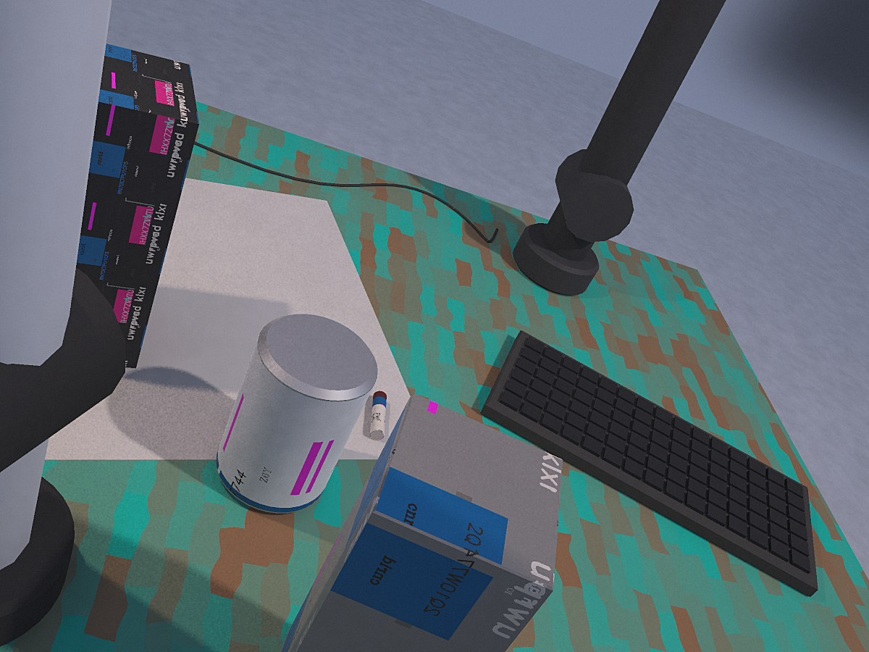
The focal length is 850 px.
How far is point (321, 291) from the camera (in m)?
0.741
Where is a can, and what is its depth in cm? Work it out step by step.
Pixel: (295, 412)
Edges: (260, 509), (331, 319)
Apparent span = √((331 − 260)² + (509 − 319)²) = 203 px
Actual span ≈ 12.6 cm
Distance = focal length × actual span / apparent span = 850 × 12.6 / 203 = 52.8 cm
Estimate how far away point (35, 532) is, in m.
0.426
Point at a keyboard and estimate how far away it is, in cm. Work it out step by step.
Pixel: (657, 459)
Edges: (500, 370), (813, 545)
Apparent span = √((813 − 500)² + (545 − 370)²) = 359 px
Actual span ≈ 30.0 cm
Distance = focal length × actual span / apparent span = 850 × 30.0 / 359 = 71.0 cm
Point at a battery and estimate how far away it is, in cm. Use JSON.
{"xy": [378, 416], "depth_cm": 63.0}
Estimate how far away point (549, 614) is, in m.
0.562
